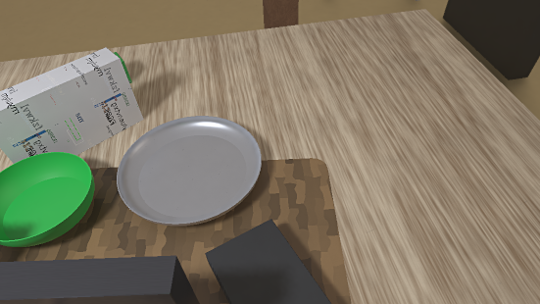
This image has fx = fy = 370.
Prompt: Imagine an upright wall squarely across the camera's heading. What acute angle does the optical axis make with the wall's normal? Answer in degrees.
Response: 46 deg.

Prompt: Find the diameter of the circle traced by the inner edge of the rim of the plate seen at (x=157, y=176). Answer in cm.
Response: 16.1 cm.

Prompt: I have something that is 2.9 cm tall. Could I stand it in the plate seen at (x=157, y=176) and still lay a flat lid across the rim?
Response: No.

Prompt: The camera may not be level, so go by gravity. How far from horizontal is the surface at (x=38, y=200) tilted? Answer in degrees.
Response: 0 deg.

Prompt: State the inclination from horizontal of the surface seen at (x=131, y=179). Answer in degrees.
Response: 26 deg.

